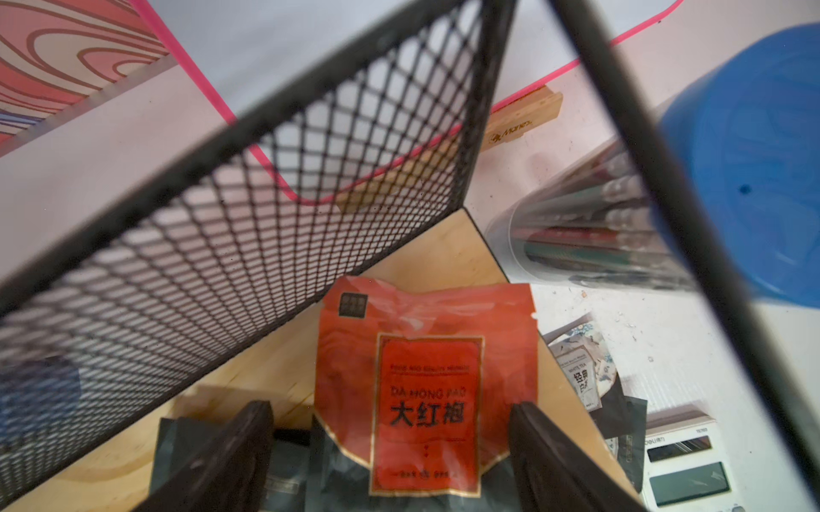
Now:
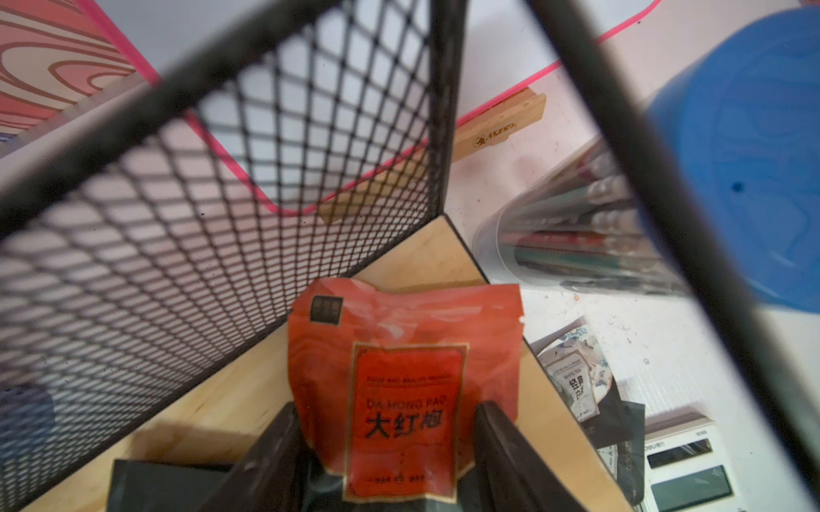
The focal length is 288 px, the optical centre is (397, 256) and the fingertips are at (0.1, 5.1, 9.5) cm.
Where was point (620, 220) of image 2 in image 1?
[633, 217]
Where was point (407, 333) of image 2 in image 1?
[427, 325]
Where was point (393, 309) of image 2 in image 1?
[413, 305]
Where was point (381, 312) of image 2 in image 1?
[402, 308]
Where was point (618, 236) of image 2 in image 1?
[630, 233]
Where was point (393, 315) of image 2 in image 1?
[413, 309]
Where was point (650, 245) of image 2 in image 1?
[661, 241]
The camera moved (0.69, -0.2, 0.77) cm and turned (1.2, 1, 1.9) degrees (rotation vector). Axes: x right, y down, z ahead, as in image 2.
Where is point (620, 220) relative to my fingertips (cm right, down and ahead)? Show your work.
Same point in image 1: (633, 217)
Lens distortion: small
Without the rotation = (633, 217) rotated by (-1.2, -1, -1.9) degrees = (623, 216)
Shift in y = 216 − 220 = -4 px, too small to triangulate
Depth ≈ 8.8 cm
Right of the camera = (x − centre x) × depth ÷ focal length = (620 − 397) × 8.8 ÷ 288 = 6.8 cm
Down from the camera = (y − centre y) × depth ÷ focal length = (220 − 256) × 8.8 ÷ 288 = -1.1 cm
Offset = (right, down, depth) − fingertips = (6.8, -1.1, 8.8) − (0.1, 5.1, 9.5) = (6.7, -6.2, -0.7) cm
Would the fingertips close on that exact spot? no
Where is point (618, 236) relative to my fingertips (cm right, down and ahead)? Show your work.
Same point in image 1: (630, 233)
Lens distortion: small
Without the rotation = (630, 233) rotated by (-1.2, -1, -1.9) degrees = (621, 232)
Shift in y = 232 − 236 = -4 px, too small to triangulate
Depth ≈ 9.1 cm
Right of the camera = (x − centre x) × depth ÷ focal length = (618 − 397) × 9.1 ÷ 288 = 7.0 cm
Down from the camera = (y − centre y) × depth ÷ focal length = (236 − 256) × 9.1 ÷ 288 = -0.6 cm
Offset = (right, down, depth) − fingertips = (7.0, -0.6, 9.1) − (0.1, 5.1, 9.5) = (6.9, -5.7, -0.4) cm
Would the fingertips close on that exact spot? no
